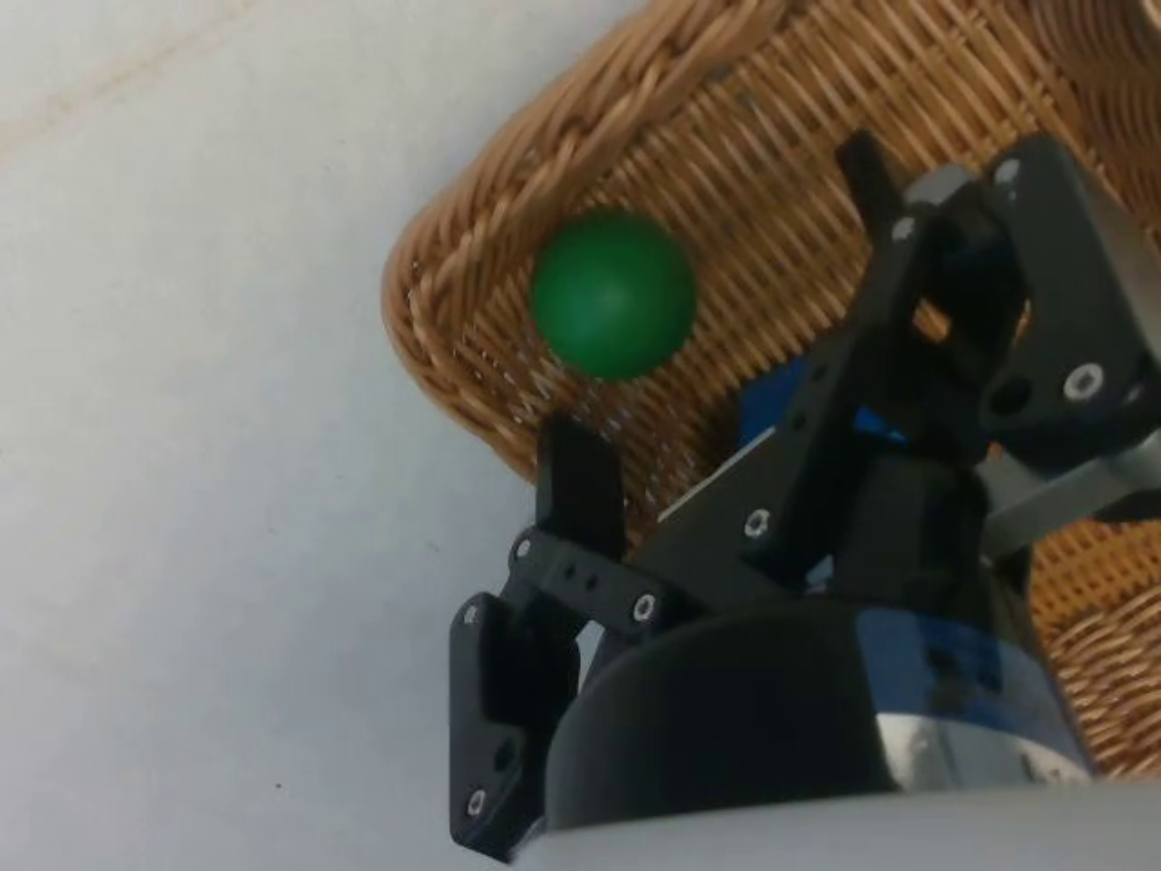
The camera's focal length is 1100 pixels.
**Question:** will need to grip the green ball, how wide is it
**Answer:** Roughly 43mm.

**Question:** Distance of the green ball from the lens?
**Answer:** Roughly 278mm.

